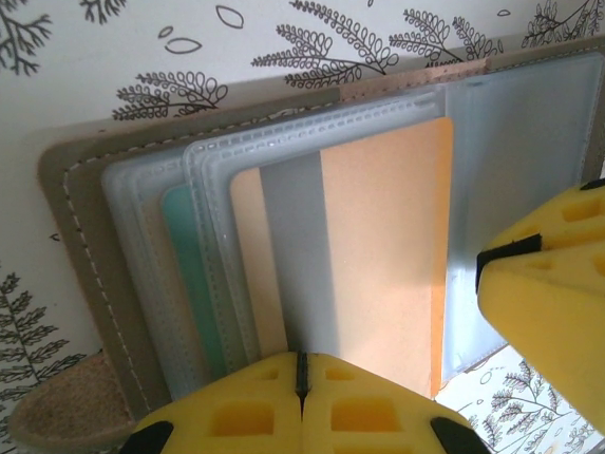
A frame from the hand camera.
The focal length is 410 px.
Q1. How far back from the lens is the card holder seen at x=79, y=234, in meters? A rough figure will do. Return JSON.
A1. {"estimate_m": 0.07}

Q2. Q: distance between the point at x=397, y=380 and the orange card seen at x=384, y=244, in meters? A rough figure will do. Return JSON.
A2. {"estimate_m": 0.05}

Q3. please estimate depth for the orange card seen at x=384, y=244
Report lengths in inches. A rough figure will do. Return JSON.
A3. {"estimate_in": 4}

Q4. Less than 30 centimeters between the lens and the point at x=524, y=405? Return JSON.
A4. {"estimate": true}

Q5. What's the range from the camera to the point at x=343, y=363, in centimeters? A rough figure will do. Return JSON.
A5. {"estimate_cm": 8}

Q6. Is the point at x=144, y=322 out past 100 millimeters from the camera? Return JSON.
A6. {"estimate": false}

